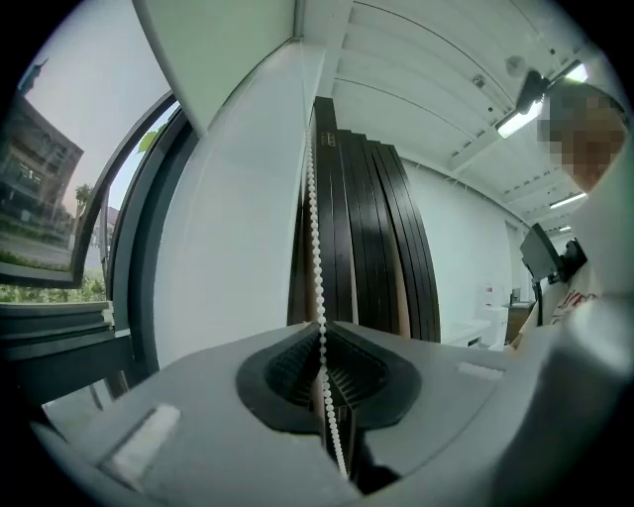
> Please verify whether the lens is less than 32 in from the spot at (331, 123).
Yes
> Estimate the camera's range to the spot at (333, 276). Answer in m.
0.269 m, roughly.
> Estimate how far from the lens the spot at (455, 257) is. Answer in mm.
I'd say 1411 mm.
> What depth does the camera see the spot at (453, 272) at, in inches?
Its depth is about 53.9 in.
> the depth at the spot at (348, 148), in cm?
The camera is 46.3 cm from the spot at (348, 148).
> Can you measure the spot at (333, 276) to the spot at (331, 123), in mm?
About 405 mm, straight-line.
